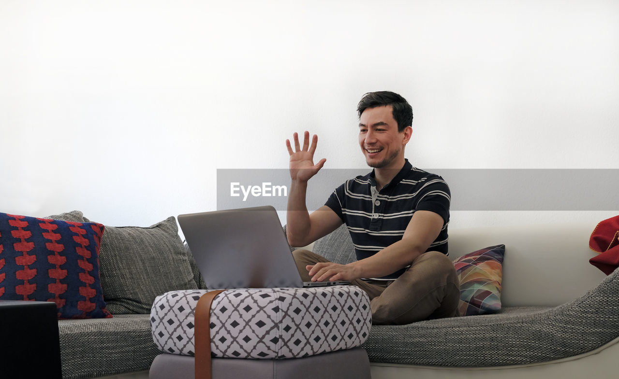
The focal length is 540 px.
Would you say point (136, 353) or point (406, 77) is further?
point (406, 77)

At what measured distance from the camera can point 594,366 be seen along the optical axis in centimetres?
129

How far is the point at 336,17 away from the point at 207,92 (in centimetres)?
76

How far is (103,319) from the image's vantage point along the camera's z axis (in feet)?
5.52

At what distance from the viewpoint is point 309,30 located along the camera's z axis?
8.98 ft

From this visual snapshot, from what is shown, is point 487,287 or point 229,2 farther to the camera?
point 229,2

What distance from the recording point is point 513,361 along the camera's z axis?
1360mm

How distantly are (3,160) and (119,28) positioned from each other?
894mm

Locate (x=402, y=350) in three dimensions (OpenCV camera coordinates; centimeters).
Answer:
(26, 44, 149)

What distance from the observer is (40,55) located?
2797mm

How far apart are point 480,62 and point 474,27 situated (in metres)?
0.17

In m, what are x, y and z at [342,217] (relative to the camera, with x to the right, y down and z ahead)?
(0.13, 0.11, 2.12)

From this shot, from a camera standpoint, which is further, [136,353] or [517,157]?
[517,157]

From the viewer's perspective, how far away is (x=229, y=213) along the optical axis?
1.34 metres

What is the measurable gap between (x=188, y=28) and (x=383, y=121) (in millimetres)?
1347

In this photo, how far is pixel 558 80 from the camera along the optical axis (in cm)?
240

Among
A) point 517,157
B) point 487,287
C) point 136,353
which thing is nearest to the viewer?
point 136,353

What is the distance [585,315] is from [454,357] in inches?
13.2

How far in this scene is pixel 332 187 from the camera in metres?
2.70

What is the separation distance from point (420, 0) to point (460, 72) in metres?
0.41

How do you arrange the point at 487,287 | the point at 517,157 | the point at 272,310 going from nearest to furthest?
the point at 272,310
the point at 487,287
the point at 517,157

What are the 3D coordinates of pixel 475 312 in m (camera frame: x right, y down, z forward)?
(0.57, 0.43, 1.88)

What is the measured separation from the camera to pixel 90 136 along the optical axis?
9.12ft
